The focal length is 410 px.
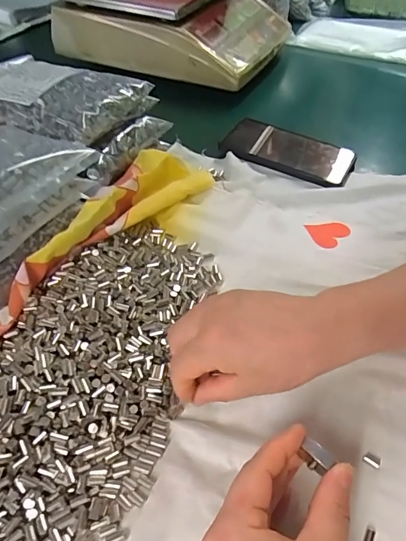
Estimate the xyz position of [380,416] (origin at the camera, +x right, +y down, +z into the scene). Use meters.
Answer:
(0.130, 0.107, 0.275)

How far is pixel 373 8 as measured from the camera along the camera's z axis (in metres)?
0.89

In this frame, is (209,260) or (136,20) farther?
(136,20)

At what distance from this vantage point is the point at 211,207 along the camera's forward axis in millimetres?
446

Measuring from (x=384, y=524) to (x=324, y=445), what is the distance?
5.8 centimetres

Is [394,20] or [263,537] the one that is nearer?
[263,537]

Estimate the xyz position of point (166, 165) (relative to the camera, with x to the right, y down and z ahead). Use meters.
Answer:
(-0.035, -0.109, 0.450)

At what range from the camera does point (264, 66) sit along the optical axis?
678 millimetres

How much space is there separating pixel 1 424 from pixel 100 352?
0.07 m

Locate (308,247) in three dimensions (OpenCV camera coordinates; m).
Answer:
(0.109, -0.022, 0.403)

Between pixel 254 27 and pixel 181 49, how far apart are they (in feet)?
0.50

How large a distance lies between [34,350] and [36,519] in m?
0.11

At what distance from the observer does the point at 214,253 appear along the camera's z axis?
40.5 cm

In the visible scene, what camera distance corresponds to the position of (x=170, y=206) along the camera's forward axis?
1.443 ft

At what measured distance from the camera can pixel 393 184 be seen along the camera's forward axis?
460 mm

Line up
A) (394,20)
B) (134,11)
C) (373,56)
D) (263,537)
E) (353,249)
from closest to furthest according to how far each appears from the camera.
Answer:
(263,537), (353,249), (134,11), (373,56), (394,20)

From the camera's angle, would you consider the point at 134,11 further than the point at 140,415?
Yes

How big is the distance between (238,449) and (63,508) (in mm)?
110

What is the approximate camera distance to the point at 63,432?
0.28 m

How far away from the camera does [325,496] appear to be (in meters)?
0.19

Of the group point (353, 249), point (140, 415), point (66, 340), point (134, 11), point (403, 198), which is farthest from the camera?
point (134, 11)

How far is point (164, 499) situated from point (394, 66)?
783 millimetres

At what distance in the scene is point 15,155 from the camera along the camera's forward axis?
0.36 metres
